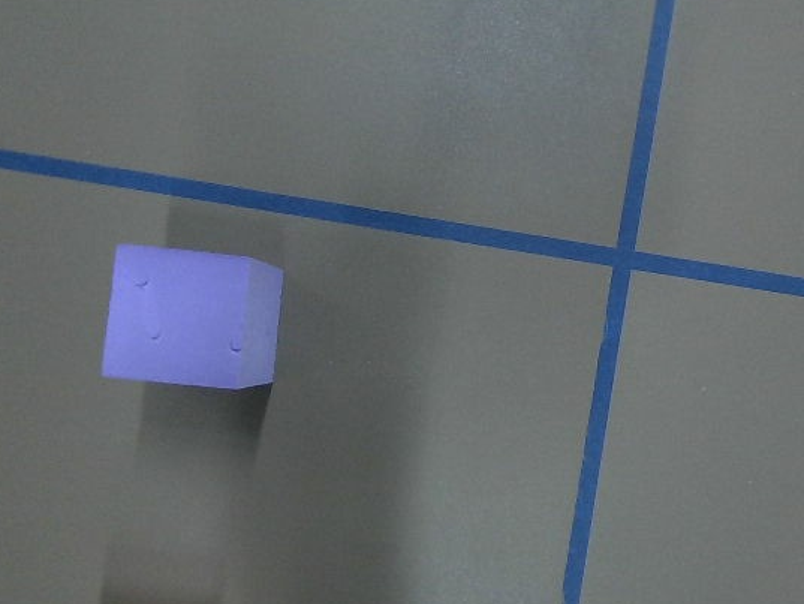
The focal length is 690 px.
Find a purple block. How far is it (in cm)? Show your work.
Position in the image: (193, 316)
Opposite edges: (109, 309), (276, 326)
Size in the image = sqrt((276 - 109)**2 + (326 - 309)**2) = 168 px
Actual size ~ 7.7 cm
Distance from the camera = focal length * actual size / size in the image = 690 * 7.7 / 168 = 31.6 cm
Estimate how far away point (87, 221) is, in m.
0.370
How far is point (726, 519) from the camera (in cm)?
37.2
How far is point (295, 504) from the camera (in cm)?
36.8
